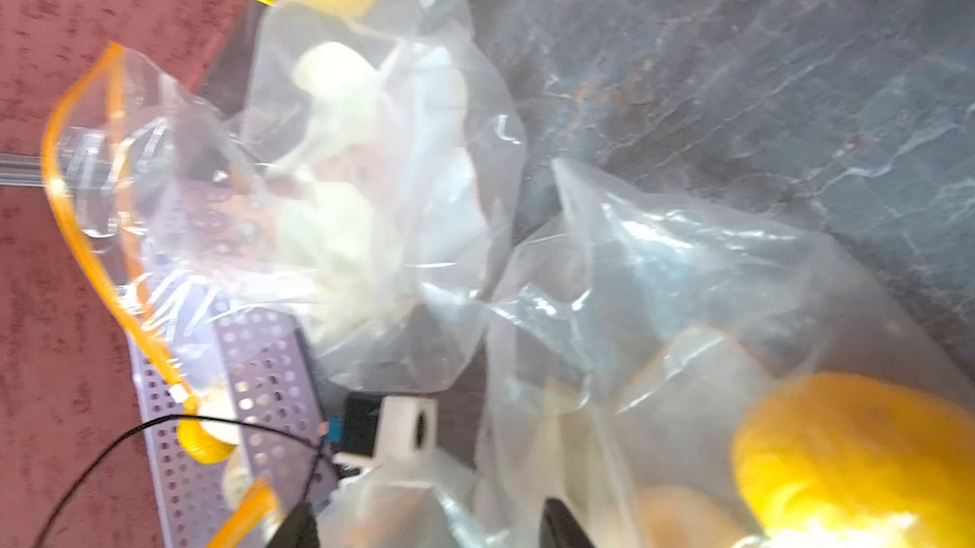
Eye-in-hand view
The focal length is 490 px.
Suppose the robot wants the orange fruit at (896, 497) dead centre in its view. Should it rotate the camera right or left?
right
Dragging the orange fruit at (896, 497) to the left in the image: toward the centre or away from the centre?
toward the centre
